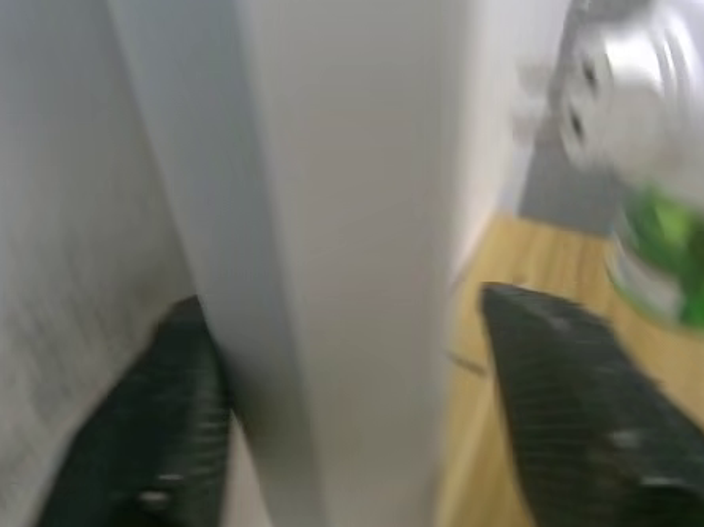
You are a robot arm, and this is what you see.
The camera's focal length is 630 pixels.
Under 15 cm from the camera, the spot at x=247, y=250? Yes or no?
Yes
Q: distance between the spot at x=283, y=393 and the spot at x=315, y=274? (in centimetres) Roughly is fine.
2 cm
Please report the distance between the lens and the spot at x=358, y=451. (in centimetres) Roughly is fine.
9 cm
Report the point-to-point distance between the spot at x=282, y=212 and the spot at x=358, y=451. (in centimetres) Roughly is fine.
4 cm
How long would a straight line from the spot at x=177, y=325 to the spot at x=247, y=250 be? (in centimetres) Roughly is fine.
2 cm
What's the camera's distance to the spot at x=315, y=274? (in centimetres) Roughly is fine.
7 cm
